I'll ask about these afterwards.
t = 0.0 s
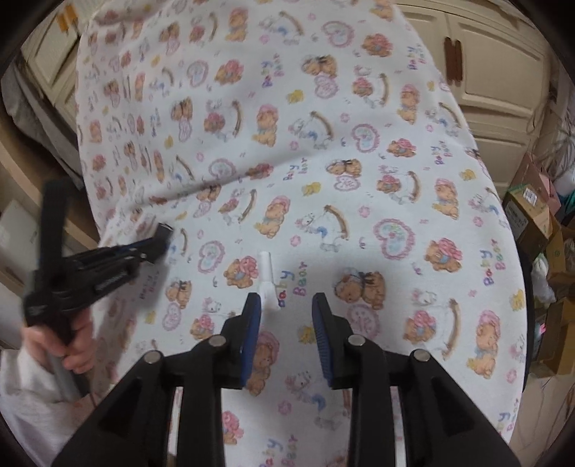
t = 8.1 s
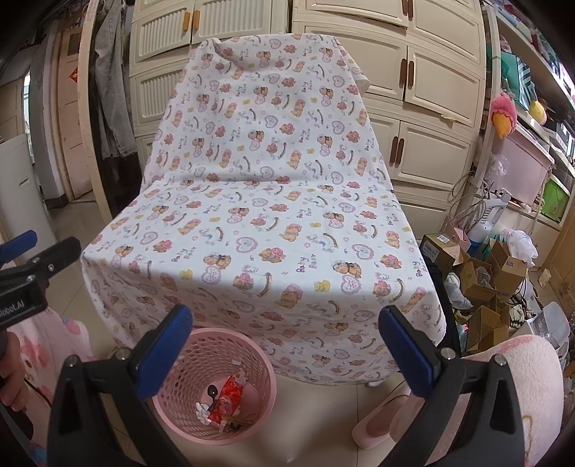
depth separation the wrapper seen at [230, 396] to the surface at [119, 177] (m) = 0.382
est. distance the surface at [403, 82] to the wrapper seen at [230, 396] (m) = 1.034
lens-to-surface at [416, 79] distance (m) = 0.471
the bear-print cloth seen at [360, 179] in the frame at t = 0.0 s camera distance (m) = 0.197
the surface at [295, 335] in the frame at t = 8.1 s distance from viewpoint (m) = 0.353
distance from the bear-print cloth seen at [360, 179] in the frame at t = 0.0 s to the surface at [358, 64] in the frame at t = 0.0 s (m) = 0.133
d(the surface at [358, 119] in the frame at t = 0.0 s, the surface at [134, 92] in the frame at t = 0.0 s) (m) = 0.313
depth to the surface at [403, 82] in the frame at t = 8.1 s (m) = 0.494
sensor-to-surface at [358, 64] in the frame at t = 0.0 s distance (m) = 0.168
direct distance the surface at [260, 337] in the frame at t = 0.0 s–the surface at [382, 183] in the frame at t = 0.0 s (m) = 0.169
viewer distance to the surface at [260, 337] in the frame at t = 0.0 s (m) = 0.149
